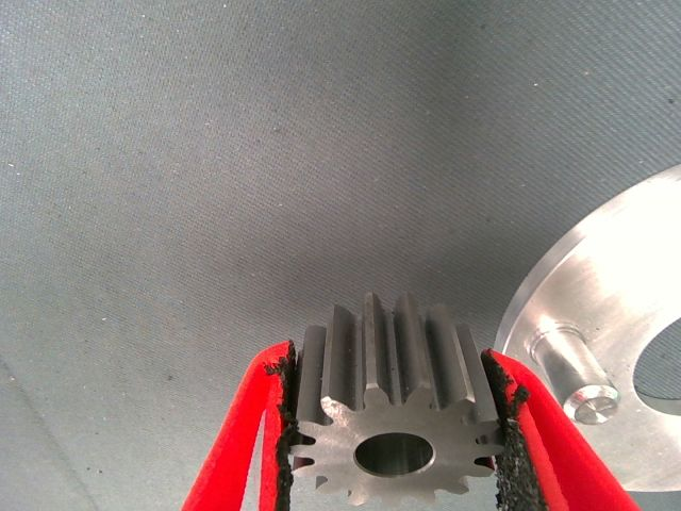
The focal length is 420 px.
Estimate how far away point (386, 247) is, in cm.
11.4
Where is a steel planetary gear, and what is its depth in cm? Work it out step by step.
Position in the image: (396, 412)
Edges: (297, 399), (492, 399)
Span in pixels = 492 - 297 = 195 px
Physical span ≈ 3.6 cm
Depth = focal length · physical span / span in pixels = 420 · 3.6 / 195 = 7.8 cm
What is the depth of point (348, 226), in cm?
11.1
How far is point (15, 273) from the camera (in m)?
0.122
